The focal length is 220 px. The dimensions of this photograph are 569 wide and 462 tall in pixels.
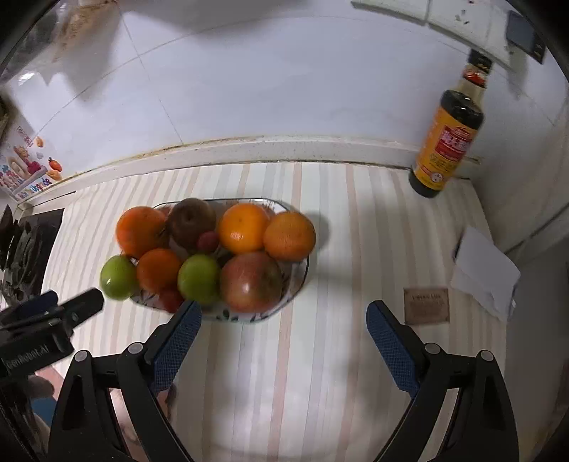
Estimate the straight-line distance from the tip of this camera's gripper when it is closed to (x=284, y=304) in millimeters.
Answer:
119

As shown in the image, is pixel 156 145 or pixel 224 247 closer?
pixel 224 247

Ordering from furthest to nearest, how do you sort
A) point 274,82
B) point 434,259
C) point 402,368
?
1. point 434,259
2. point 274,82
3. point 402,368

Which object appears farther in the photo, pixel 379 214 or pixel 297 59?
pixel 379 214

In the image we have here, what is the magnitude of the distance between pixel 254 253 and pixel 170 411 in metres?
0.24

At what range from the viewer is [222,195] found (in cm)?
32.2

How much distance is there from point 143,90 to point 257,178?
0.769ft

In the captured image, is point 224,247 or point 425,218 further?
point 425,218

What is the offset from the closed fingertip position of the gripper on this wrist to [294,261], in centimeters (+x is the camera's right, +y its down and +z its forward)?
(1.0, -1.6, 9.4)

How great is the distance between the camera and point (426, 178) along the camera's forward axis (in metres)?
0.26

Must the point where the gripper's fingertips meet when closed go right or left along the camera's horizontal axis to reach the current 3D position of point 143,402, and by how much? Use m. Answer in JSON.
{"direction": "left", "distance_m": 0.043}

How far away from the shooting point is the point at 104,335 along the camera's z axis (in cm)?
24.0

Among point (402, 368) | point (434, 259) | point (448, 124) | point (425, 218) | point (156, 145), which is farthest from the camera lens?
point (156, 145)

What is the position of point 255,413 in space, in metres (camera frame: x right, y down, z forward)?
(-0.032, 0.197, 0.194)

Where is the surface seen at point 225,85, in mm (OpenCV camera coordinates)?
(-75, -204, 226)

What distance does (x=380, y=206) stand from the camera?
0.29m

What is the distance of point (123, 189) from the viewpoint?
14.28 inches

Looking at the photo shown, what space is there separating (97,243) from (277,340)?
1.239 feet

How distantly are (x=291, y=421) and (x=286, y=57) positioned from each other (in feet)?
1.37

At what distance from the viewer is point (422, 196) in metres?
0.29

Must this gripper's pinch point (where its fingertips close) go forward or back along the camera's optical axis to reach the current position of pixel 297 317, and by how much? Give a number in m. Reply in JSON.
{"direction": "forward", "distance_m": 0.111}

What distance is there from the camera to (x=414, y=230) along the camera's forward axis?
0.27 metres

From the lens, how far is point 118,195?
35.6cm

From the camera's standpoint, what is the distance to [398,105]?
227mm

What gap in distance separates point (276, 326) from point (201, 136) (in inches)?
11.97

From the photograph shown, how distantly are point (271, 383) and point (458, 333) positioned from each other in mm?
249

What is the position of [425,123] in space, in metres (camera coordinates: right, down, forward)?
(0.211, -0.175, 0.241)
